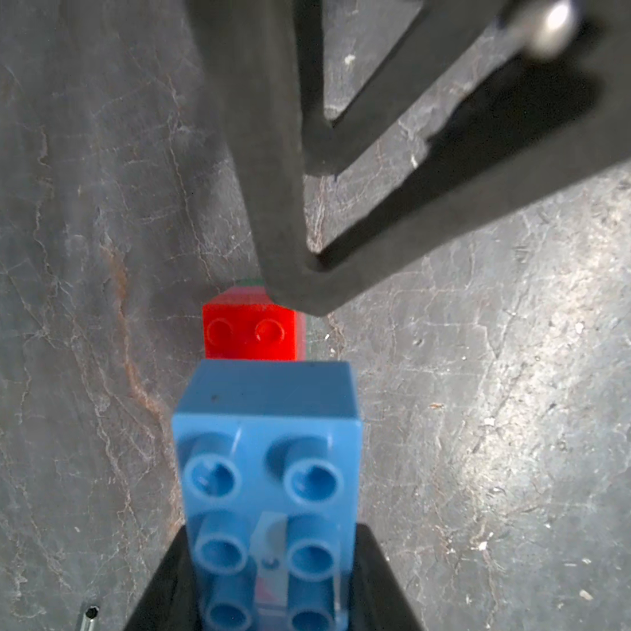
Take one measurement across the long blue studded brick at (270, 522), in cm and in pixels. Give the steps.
True size ≈ 3.0 cm
Edge pixels: (187, 521), (355, 524)
Apparent size = sqrt((355 - 187)^2 + (524 - 521)^2) = 168 px
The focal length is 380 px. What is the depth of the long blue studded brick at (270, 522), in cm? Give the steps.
Depth = focal length * true size / apparent size = 380 * 3.0 / 168 = 6.8 cm
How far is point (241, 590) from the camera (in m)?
0.070
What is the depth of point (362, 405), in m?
0.186
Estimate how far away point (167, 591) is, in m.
0.063
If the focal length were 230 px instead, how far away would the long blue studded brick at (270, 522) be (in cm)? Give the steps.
Depth = focal length * true size / apparent size = 230 * 3.0 / 168 = 4.1 cm
